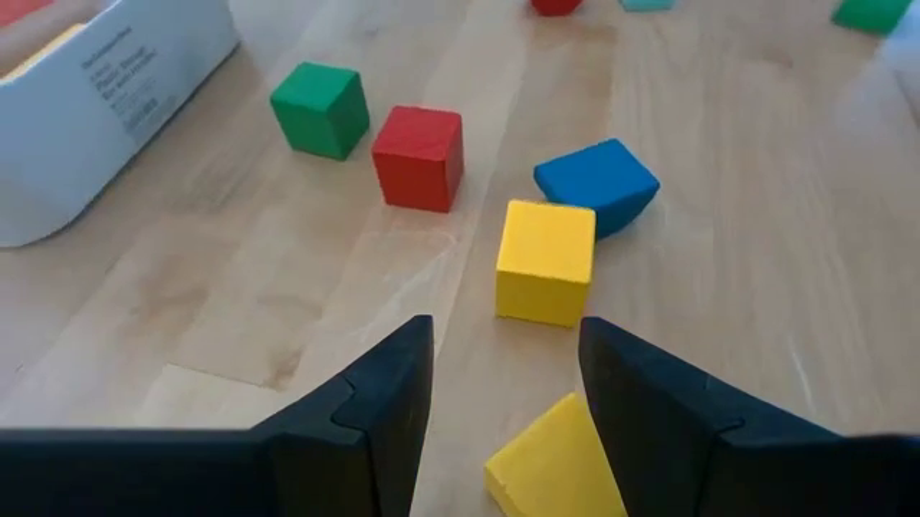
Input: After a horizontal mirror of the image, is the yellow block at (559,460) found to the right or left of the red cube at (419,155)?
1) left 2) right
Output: 1
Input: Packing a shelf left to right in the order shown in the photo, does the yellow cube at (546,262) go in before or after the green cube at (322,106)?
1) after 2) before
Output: 1
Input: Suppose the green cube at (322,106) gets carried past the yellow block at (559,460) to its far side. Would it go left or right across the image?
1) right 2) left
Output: 1
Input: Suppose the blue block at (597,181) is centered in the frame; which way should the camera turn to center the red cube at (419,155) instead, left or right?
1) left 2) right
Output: 1
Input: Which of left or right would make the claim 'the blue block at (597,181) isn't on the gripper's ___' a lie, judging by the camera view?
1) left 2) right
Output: 2
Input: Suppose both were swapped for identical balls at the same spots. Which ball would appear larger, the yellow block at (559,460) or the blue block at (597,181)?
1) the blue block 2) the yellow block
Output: 2
